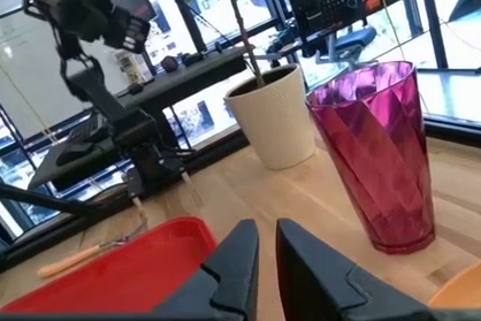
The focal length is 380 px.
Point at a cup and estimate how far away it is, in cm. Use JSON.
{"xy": [378, 151], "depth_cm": 29.4}
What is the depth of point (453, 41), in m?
3.599
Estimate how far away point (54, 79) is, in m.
3.151
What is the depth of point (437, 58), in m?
3.224
